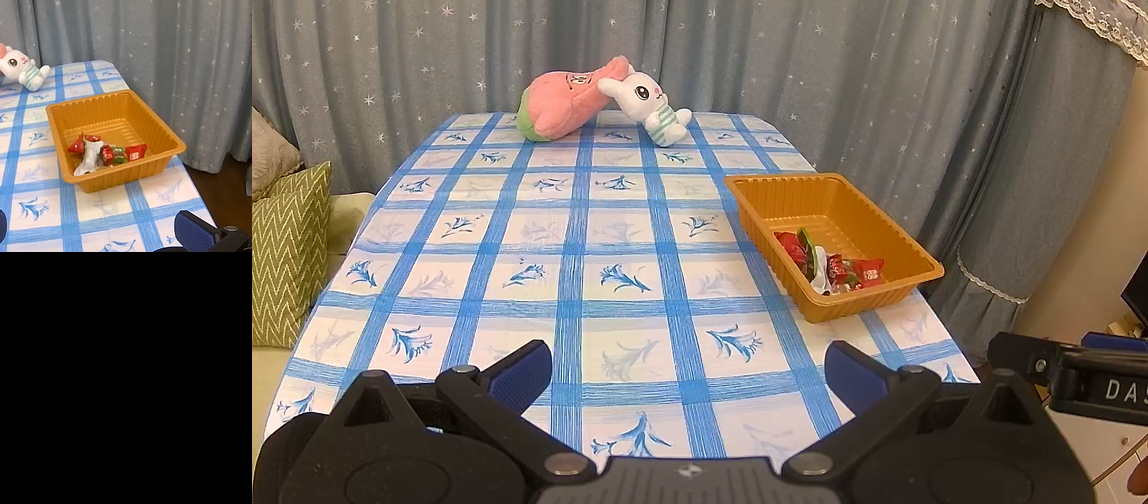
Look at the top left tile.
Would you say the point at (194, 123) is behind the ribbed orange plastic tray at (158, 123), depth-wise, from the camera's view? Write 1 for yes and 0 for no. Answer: 1
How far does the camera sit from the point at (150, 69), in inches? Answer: About 45.0 in.
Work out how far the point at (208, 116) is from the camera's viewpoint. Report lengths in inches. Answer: The camera is 53.5 in from the point at (208, 116).
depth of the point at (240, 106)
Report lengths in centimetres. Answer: The depth is 137.5 cm.
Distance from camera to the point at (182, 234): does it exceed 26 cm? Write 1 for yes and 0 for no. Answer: 0
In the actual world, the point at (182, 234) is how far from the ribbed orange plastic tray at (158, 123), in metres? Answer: My estimate is 0.402 m.
